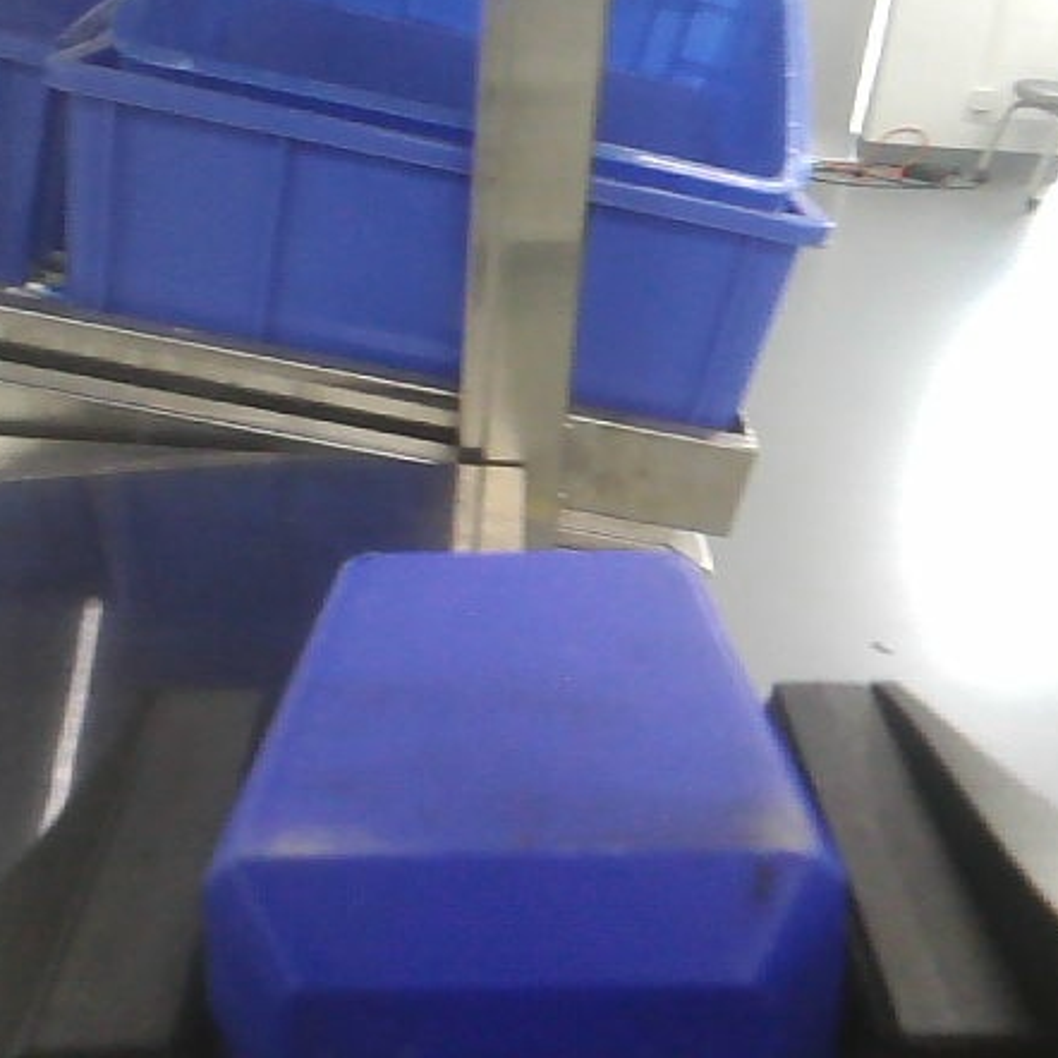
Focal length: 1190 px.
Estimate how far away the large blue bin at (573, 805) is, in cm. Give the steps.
Real size ≈ 4.0 cm
Edges: (238, 805), (812, 805)
Size in the image = 812 - 238 = 574 px
Depth = focal length * real size / size in the image = 1190 * 4.0 / 574 = 8.3 cm
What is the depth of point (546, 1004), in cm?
7.1
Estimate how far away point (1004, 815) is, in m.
0.087
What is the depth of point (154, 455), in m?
0.711
